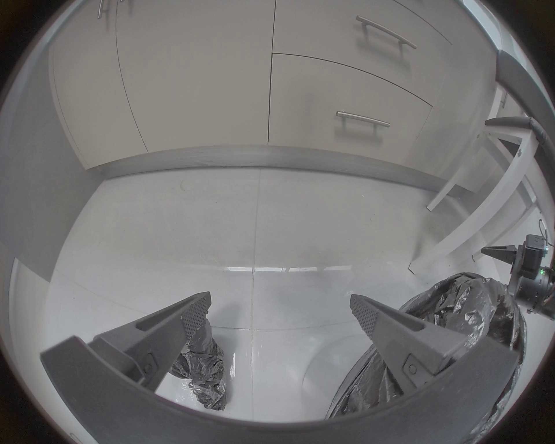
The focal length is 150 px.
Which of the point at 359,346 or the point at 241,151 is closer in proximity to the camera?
the point at 359,346

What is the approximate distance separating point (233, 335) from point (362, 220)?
1.350 ft

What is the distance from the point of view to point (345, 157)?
1.491 ft

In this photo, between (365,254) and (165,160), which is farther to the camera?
(165,160)

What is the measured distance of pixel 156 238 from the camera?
308 mm

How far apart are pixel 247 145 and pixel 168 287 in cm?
39.0

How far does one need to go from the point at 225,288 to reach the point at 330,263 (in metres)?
0.222

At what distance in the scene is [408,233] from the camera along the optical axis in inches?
14.69

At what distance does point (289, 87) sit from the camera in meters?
0.257

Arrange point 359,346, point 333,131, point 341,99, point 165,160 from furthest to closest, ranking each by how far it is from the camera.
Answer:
1. point 165,160
2. point 333,131
3. point 341,99
4. point 359,346

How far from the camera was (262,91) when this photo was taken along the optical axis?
0.263 m

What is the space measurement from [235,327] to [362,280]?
272 mm

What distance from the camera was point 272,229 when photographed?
0.352m

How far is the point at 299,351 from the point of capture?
0.204 meters

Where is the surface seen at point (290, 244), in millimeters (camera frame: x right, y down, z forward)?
(28, 49, 331)

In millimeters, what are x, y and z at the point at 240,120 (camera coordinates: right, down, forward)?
(-91, -247, 315)

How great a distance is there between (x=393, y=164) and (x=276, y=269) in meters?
0.554

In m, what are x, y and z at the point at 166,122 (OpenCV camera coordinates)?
(-0.292, -0.259, 0.289)

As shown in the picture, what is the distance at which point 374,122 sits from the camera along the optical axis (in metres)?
0.289

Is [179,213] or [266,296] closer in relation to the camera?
[266,296]

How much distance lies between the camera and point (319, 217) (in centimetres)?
38.2

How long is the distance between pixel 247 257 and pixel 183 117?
37.8 cm

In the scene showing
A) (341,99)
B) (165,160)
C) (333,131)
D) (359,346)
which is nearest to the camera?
(359,346)
